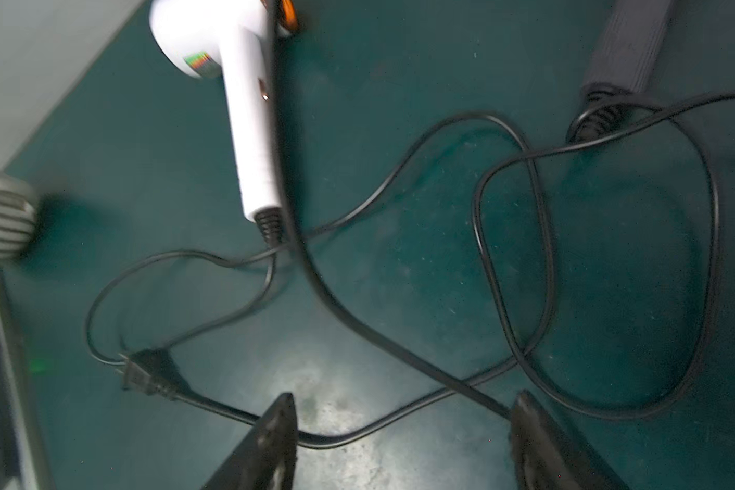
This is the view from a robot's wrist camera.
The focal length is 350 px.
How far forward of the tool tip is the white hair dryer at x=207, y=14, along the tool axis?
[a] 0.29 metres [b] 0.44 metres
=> a
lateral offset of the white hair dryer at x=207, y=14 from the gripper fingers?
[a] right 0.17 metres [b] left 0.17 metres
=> b
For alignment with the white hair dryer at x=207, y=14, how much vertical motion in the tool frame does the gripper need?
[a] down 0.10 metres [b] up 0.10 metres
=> b
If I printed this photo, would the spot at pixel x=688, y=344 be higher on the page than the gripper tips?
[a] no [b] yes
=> b
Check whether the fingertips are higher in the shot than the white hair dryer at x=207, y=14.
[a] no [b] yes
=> a
